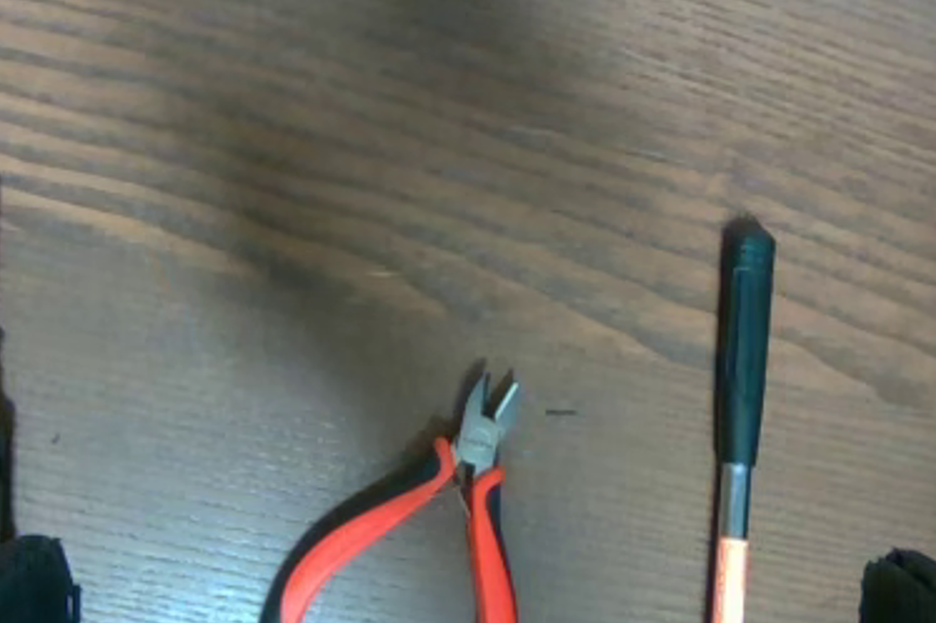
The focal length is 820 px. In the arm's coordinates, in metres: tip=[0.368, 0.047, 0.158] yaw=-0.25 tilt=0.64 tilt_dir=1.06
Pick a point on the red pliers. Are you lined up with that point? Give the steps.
Red pliers: at (384, 504)
Spot straight below the gripper: (366, 486)
Offset right in the picture ≈ 0.004 m
Offset up in the picture ≈ -0.004 m
Picture right, in the arm's axes = (cos(yaw), sin(yaw)) = (cos(-0.25), sin(-0.25)) = (0.969, -0.247)
Picture up, in the arm's axes = (-sin(yaw), cos(yaw)) = (0.247, 0.969)
Move = offset right × picture right + offset up × picture up = 0.004 × (0.969, -0.247) + (-0.004) × (0.247, 0.969) = (0.003, -0.005) m
Target = tip + move = (0.368, 0.047) + (0.003, -0.005) = (0.371, 0.042) m
Length of the move = √(0.003² + (-0.005)²) = 0.006 m
Lined up (within 0.02 m)? 0.006 < 0.02, so yes
